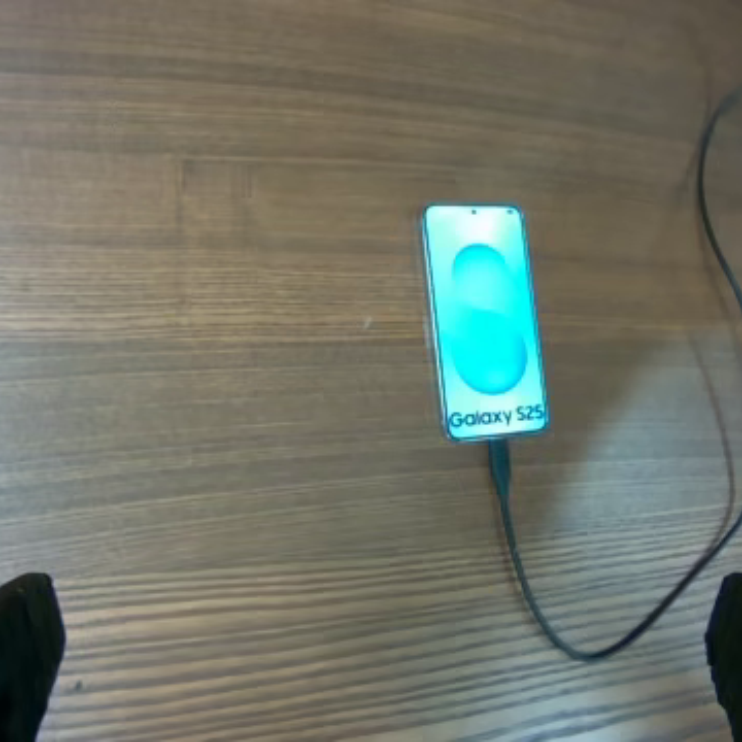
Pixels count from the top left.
Can u tell how long the phone is

~14.5 cm

Camera-to-phone range?

~41.8 cm

